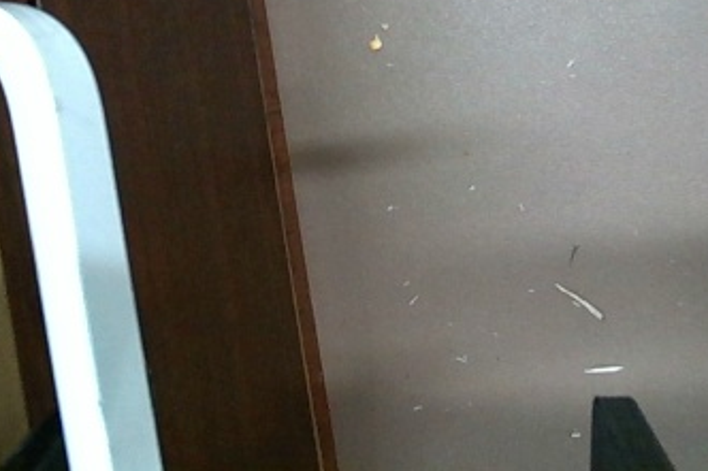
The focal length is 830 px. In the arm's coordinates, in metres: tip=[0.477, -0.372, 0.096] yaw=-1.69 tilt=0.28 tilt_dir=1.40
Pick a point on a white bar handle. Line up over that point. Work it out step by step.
White bar handle: pixel (65, 297)
Spot straight below the gripper: (459, 283)
Error right in the image ≈ -0.024 m
Error up in the image ≈ 0.040 m
Image right, in the arm's axes = (cos(yaw), sin(yaw)) = (cos(-1.69), sin(-1.69)) = (-0.119, -0.993)
Image up, in the arm's axes = (-sin(yaw), cos(yaw)) = (0.993, -0.119)
Move = error right × image right + error up × image up = -0.024 × (-0.119, -0.993) + 0.040 × (0.993, -0.119) = (0.043, 0.019) m
Target = tip + move = (0.477, -0.372) + (0.043, 0.019) = (0.520, -0.353) m
Length of the move = √(0.043² + 0.019²) = 0.047 m
Lined up before moving (within 0.02 m)? 0.047 ≥ 0.02, so no
